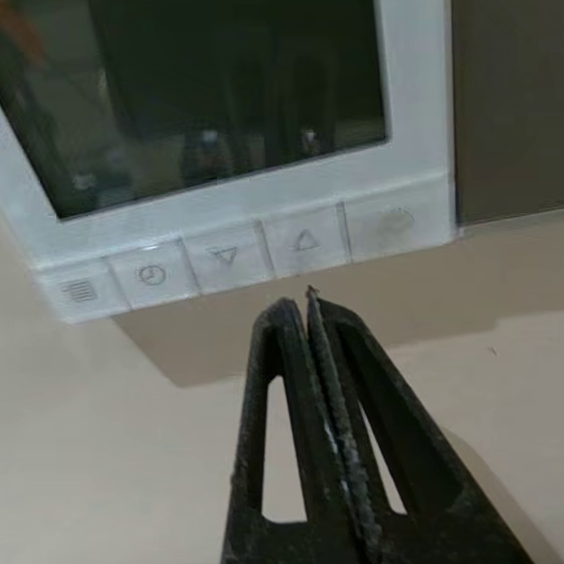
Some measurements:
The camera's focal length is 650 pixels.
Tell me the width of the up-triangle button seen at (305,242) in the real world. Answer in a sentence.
I'd put it at 0.6 inches.

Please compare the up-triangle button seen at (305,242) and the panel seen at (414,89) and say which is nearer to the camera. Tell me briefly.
the panel

